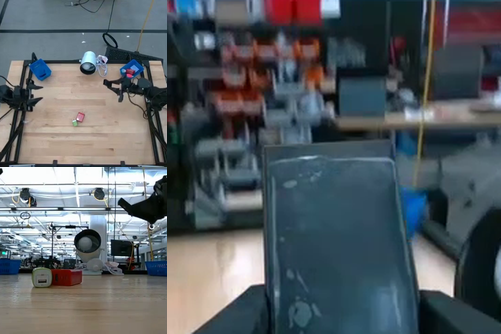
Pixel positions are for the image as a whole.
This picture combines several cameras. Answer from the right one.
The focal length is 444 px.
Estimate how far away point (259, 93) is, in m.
2.194
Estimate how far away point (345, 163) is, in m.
0.108
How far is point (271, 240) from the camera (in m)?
0.101
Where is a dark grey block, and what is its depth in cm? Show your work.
Pixel: (338, 268)
Opposite edges: (266, 274), (413, 263)
Span in the image = √((413 - 266)² + (274 - 263)²) = 147 px
Real span ≈ 3.3 cm
Depth = focal length × real span / span in the image = 444 × 3.3 / 147 = 10.0 cm
